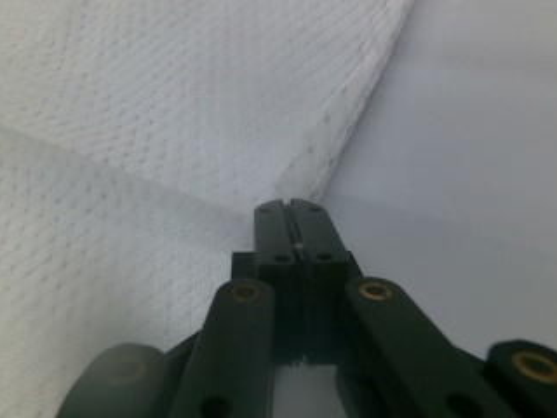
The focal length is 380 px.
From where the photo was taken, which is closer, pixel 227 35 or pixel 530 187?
pixel 530 187

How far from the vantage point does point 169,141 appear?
5.26 inches

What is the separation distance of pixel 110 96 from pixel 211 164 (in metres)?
0.064

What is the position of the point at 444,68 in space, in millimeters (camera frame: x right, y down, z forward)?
(56, -47, 131)

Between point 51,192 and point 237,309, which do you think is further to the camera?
point 51,192

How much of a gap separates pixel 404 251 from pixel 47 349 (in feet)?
0.329

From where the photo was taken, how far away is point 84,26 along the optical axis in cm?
16.7

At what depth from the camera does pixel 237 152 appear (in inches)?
5.03

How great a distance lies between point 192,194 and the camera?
0.118m

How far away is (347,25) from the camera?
0.146m

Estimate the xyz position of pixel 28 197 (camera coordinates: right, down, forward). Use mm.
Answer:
(-85, -4, 123)

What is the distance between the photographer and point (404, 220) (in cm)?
11.3

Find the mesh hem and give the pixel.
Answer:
[301,178]

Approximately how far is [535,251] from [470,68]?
2.47 inches

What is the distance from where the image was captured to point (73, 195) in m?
0.122

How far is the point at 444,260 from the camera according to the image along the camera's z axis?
0.354 ft

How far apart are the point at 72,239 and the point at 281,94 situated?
8.5 centimetres

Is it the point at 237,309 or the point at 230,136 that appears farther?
the point at 230,136
